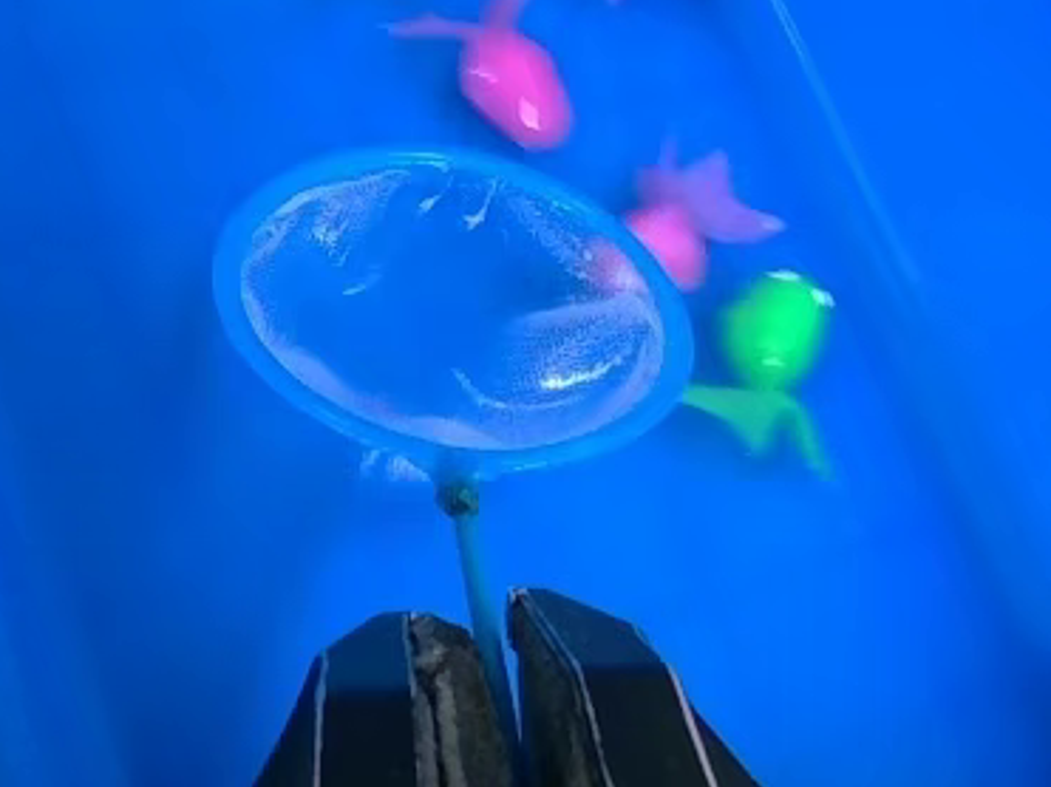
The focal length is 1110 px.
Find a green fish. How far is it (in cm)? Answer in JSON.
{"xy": [774, 326], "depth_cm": 20.4}
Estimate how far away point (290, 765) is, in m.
0.069
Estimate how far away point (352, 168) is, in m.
0.177
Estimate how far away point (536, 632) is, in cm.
8.1
